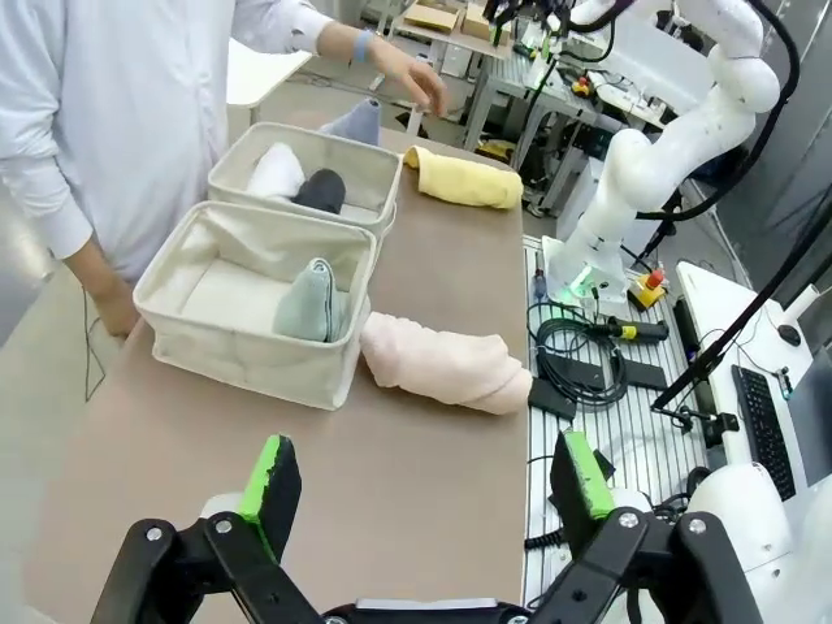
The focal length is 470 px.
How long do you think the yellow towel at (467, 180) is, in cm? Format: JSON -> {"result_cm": 26.0}
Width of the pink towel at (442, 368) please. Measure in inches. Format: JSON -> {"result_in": 3.6}
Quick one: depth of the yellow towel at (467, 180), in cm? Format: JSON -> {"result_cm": 95.1}
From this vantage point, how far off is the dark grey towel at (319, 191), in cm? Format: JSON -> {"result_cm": 77.3}
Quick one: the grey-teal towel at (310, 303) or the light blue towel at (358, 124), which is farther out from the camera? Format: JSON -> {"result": "light blue towel"}
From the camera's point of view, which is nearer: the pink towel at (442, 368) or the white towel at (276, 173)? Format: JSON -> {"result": "pink towel"}
